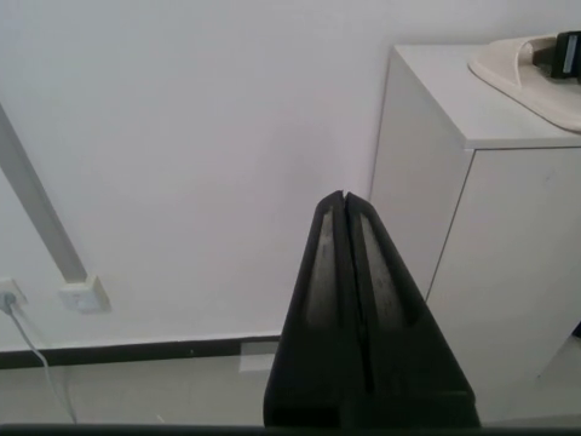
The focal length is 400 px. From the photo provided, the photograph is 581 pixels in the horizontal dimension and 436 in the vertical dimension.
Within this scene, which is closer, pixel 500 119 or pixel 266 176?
pixel 500 119

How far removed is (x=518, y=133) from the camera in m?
0.32

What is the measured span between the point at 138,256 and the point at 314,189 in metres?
0.35

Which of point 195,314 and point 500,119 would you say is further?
point 195,314

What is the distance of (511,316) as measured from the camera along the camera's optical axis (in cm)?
48.8

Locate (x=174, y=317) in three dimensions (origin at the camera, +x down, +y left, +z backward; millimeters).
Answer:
(218, 250, -876)

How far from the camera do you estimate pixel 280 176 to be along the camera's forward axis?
647 mm

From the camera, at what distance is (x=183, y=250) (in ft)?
2.44

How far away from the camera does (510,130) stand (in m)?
0.33

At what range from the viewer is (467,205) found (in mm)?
349

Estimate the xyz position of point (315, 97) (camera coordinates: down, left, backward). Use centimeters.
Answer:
(-17.1, -3.6, -56.5)

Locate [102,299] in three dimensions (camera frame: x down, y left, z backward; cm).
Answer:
(16.3, 37.4, -80.9)

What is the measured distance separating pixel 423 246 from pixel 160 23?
41.3 centimetres

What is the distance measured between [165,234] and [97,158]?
17.3cm

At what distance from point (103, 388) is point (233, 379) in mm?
294

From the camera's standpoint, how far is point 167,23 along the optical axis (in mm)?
497

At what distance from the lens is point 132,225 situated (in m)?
0.70

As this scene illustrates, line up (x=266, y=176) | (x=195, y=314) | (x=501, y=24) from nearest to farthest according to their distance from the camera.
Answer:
(x=501, y=24)
(x=266, y=176)
(x=195, y=314)

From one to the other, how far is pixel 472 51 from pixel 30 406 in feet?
3.62

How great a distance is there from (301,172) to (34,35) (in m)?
0.39

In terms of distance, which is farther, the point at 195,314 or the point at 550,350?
the point at 195,314

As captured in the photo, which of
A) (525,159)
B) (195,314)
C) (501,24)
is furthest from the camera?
(195,314)

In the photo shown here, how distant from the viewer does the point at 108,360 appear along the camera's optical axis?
95.1 cm
